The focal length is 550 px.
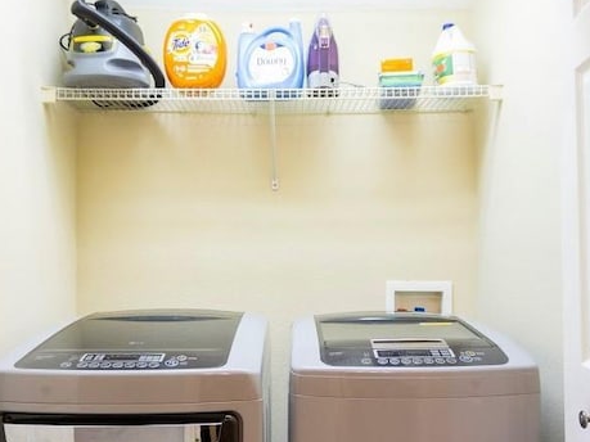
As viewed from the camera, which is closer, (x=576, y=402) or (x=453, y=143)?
(x=576, y=402)

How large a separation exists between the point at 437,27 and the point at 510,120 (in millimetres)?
581

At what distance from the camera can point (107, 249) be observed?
2085 mm

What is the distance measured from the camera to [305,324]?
1682 millimetres

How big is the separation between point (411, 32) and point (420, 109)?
306mm

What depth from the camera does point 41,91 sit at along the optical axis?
70.5 inches

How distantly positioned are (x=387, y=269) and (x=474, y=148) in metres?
0.57

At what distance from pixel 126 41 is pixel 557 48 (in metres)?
1.25

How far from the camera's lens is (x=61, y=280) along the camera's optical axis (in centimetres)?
192

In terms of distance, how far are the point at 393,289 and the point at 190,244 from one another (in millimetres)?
789

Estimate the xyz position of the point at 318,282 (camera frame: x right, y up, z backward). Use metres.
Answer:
(0.09, -0.23, -2.10)

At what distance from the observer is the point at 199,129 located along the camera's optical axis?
2.12 metres

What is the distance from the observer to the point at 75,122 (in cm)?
209

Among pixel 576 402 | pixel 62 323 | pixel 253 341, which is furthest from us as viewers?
pixel 62 323

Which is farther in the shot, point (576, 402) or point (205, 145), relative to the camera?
point (205, 145)

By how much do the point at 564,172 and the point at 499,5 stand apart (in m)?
0.83

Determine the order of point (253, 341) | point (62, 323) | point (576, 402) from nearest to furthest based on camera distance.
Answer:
point (576, 402)
point (253, 341)
point (62, 323)

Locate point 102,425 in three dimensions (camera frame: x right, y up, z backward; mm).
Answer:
(-428, -456, -1222)

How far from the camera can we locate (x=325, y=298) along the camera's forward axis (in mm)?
2098

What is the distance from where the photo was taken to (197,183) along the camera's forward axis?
211cm

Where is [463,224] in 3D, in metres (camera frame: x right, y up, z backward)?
(0.64, -0.01, -2.10)

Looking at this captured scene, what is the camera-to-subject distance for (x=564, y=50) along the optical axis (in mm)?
1302

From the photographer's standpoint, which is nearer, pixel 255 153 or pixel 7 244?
pixel 7 244
